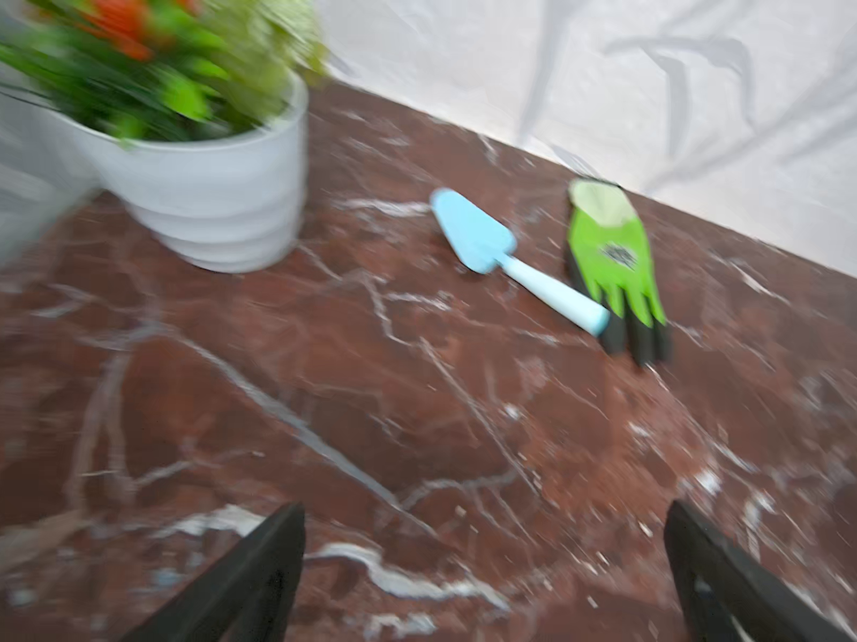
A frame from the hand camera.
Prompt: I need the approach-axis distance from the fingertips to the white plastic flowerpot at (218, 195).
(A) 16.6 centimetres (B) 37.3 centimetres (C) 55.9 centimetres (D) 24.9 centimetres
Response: A

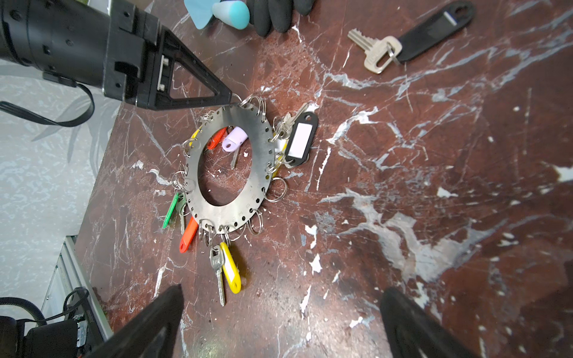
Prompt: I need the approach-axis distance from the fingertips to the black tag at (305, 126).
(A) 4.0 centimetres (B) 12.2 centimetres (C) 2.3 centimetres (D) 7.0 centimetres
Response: B

